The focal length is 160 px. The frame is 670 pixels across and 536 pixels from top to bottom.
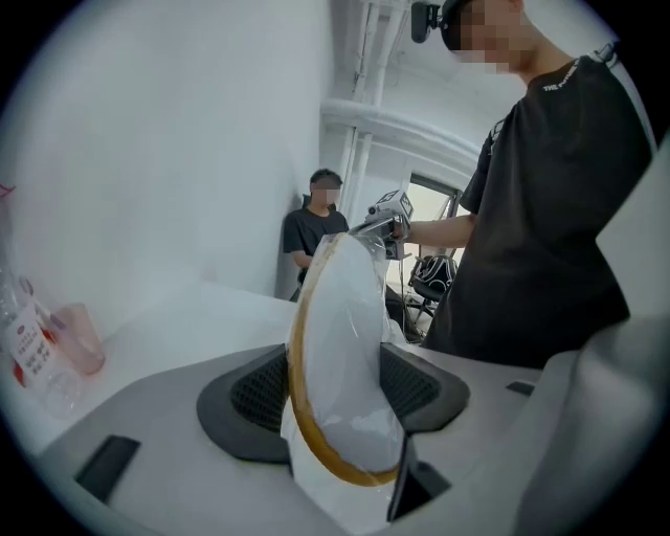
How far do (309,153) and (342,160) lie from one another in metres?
0.476

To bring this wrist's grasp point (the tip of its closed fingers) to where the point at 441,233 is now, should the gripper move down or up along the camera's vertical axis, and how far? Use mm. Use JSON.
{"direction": "up", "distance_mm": 132}

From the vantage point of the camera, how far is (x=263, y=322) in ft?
1.050

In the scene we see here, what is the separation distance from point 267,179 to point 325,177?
40.5cm

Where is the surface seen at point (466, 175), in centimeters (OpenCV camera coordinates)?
(190.7, -133.7, 175.3)

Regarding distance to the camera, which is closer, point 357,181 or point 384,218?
point 384,218

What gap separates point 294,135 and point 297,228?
0.642m

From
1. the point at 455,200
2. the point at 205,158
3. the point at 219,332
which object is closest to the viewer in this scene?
the point at 219,332

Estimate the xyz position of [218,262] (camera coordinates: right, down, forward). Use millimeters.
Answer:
(-424, -13, 489)

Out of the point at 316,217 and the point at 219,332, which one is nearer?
the point at 219,332

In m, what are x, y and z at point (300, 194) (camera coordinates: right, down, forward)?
(-0.326, -0.651, 1.344)

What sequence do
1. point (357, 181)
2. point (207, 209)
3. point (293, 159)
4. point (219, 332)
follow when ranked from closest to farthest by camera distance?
1. point (219, 332)
2. point (207, 209)
3. point (293, 159)
4. point (357, 181)

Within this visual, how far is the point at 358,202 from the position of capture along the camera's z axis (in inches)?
73.54

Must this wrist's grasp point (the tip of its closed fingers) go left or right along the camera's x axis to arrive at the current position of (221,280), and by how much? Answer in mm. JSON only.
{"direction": "left", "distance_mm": 445}

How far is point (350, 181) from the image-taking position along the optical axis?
1.695 metres

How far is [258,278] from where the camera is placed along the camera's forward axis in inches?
33.12

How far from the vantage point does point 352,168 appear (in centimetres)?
166.3

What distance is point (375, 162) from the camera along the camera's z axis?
1.723 meters

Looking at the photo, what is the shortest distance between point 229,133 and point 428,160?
7.509ft

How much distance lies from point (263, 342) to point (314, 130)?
171.2 centimetres

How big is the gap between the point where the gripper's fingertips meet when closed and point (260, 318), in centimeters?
29.4

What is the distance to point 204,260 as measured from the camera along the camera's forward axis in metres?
0.418

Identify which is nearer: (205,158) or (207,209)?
(205,158)

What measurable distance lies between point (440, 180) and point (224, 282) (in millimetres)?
2691

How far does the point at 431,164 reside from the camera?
1745 mm

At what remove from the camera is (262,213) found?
74.7 cm

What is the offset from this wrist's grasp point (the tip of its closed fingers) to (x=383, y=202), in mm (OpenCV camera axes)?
(100, -200, 233)
